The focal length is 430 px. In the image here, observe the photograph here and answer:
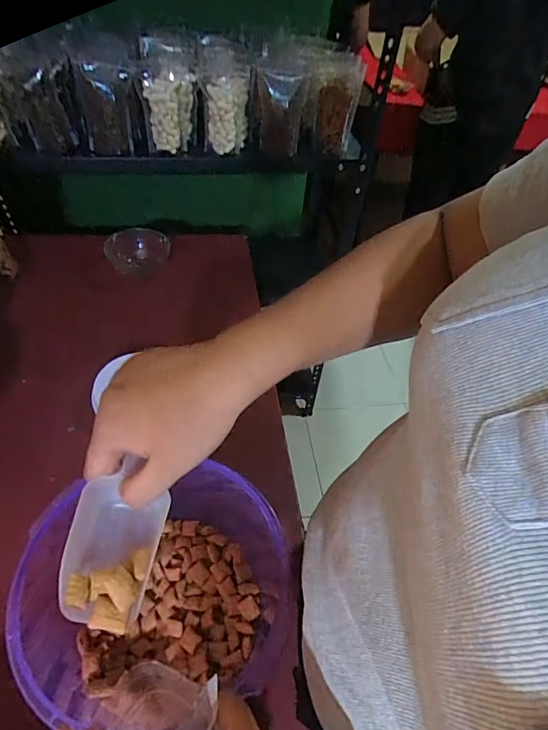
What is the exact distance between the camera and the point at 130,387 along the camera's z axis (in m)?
0.274

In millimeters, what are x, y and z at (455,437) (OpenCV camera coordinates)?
(70, 28, 166)

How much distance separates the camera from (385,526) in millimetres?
238

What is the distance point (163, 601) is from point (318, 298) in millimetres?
357

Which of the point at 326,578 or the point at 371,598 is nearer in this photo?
the point at 371,598

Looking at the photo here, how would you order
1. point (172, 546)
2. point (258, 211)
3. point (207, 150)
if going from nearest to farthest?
point (172, 546)
point (207, 150)
point (258, 211)

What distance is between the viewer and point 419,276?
0.330 m

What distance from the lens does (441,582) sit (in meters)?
0.159

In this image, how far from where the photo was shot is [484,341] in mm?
175

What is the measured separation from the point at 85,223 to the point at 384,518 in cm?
117.7

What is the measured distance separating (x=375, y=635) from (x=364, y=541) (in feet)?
0.159

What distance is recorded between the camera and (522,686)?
0.389 feet

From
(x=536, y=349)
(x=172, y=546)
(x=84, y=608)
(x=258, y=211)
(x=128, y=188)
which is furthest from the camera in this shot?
(x=258, y=211)

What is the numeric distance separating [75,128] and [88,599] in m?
0.893

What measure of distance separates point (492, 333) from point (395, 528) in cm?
11.0

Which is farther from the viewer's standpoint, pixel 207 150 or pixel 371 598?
pixel 207 150

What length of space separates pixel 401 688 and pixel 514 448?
4.90 inches

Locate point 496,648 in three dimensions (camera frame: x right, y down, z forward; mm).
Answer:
(66, 84, 128)

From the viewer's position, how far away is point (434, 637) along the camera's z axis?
157 millimetres

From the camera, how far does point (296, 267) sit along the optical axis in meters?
1.493

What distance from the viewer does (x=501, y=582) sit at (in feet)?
0.438

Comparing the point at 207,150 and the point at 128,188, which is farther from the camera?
the point at 128,188

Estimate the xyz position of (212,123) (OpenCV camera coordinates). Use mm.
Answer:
(-119, -472, 847)
